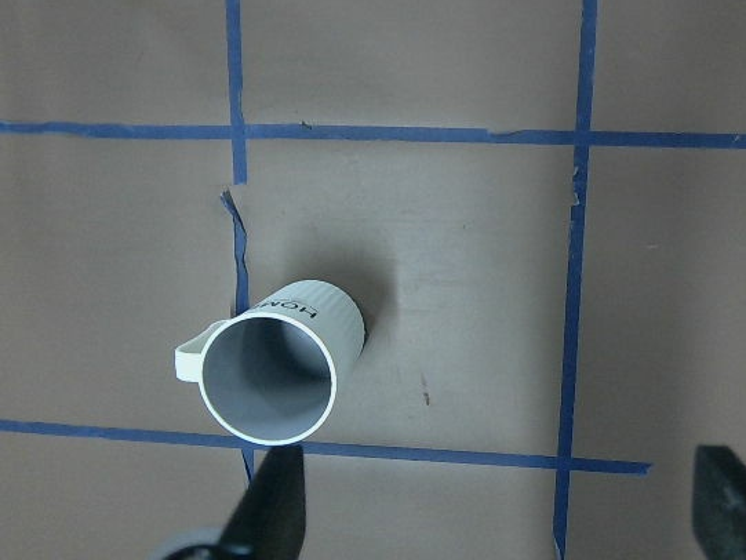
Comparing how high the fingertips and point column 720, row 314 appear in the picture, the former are lower.
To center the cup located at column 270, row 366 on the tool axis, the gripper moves 14.0 centimeters left and 7.3 centimeters down.
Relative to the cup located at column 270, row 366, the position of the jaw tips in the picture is lower.
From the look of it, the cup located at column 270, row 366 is 46.0 centimeters from the camera.
